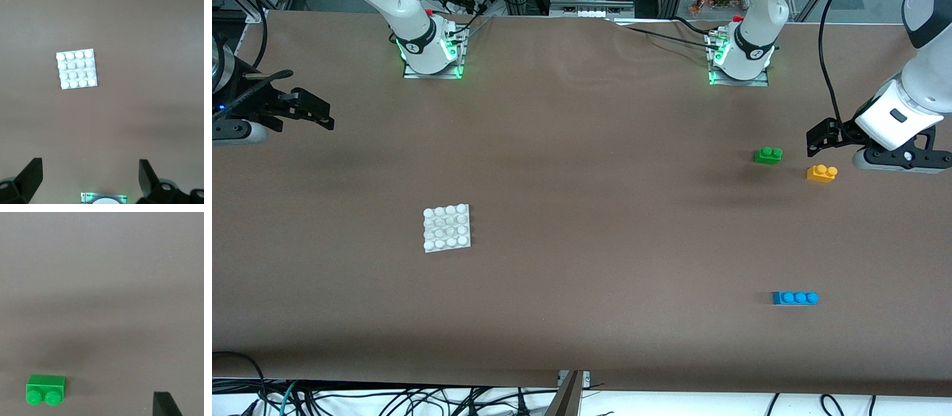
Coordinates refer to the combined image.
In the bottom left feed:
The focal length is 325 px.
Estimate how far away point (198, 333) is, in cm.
55.9
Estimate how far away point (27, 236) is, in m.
0.540
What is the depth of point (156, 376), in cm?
57.3
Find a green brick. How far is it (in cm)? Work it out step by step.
Pixel: (46, 390)
Edge pixels: (25, 389), (64, 391)
Size in pixels = √((64 − 25)² + (391 − 389)²) = 39 px
Real size ≈ 6.5 cm
Depth = focal length × real size / size in pixels = 325 × 6.5 / 39 = 54.2 cm
